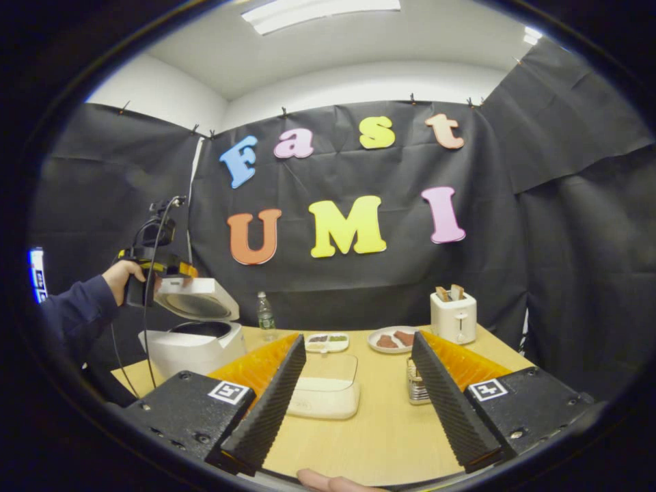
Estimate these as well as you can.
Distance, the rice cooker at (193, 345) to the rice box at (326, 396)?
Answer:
roughly 296 mm
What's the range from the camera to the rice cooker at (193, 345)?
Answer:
It's about 345 mm away.
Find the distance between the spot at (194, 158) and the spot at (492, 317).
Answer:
Looks like 2084 mm.
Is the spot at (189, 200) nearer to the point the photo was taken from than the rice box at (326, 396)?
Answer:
No
